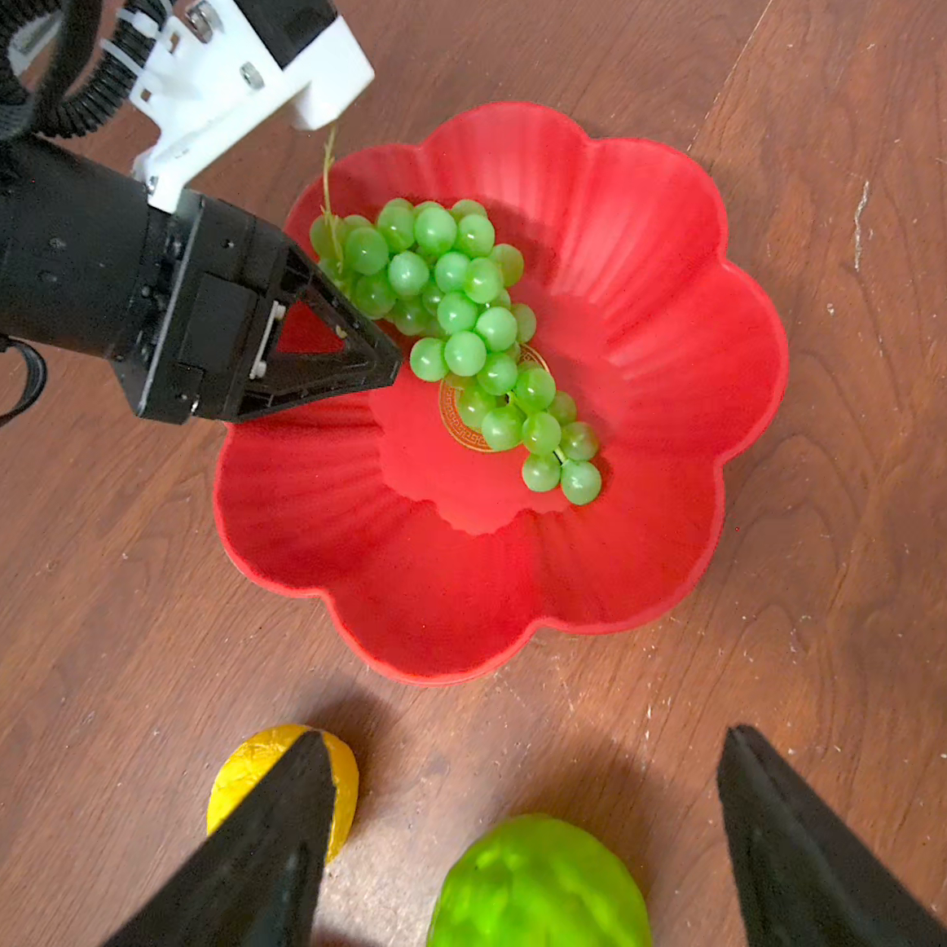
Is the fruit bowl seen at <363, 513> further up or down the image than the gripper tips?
Up
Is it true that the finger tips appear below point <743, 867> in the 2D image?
No
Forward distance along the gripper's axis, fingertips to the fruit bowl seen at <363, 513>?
163 mm
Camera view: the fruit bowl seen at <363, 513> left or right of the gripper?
Left
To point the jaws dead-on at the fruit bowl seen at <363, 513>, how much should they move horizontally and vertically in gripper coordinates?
76 mm left, then 60 mm down
